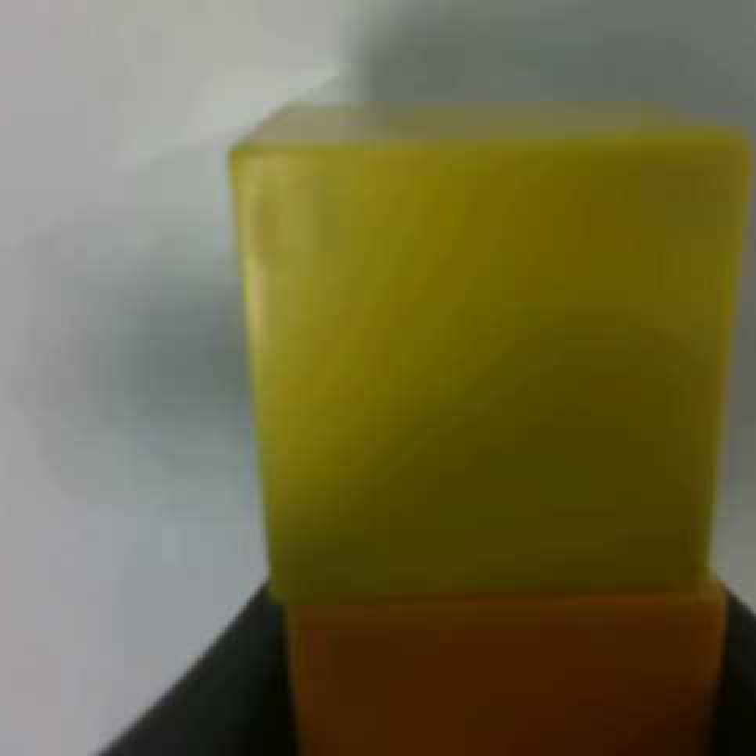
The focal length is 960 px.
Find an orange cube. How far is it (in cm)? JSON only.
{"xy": [602, 673], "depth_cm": 10.3}
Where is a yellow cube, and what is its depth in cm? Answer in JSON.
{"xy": [490, 290], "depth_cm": 9.0}
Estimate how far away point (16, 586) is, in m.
0.17
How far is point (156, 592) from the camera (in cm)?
17.1
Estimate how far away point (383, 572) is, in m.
0.10
